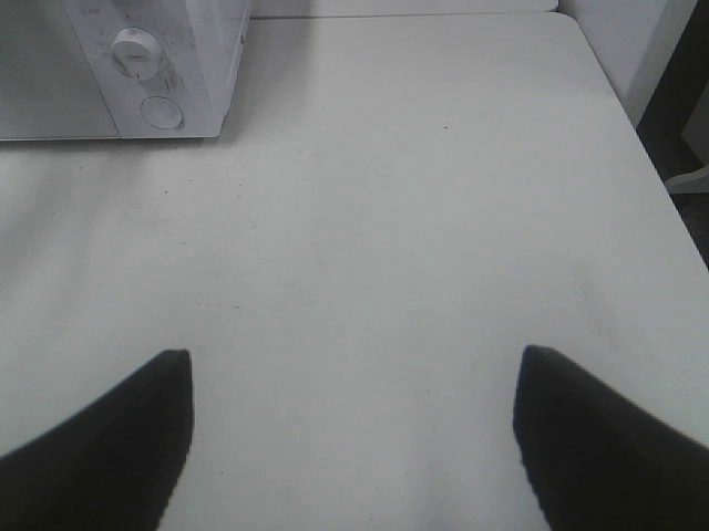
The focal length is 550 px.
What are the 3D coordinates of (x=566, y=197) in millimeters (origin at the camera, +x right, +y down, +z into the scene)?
(186, -41, 487)

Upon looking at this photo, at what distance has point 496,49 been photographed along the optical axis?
2.091 ft

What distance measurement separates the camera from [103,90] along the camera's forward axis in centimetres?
47.6

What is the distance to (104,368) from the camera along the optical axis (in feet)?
1.28

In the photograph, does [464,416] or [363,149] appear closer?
[464,416]

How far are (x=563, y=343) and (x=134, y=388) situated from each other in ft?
1.16

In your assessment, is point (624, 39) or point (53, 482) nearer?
point (53, 482)

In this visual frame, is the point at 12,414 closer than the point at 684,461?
No

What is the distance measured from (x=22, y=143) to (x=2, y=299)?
187mm

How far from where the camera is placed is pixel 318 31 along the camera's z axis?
665mm

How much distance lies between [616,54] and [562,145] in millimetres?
143

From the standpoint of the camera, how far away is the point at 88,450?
0.254ft

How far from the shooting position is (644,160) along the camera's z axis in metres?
0.51

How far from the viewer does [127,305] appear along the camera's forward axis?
16.61 inches

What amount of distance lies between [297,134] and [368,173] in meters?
0.09

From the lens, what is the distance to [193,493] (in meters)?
0.34

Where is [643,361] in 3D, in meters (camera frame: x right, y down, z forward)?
(0.199, 0.081, 0.385)

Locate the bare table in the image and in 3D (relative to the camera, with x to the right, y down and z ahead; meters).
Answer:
(421, 221), at (0.057, -0.019, 0.470)
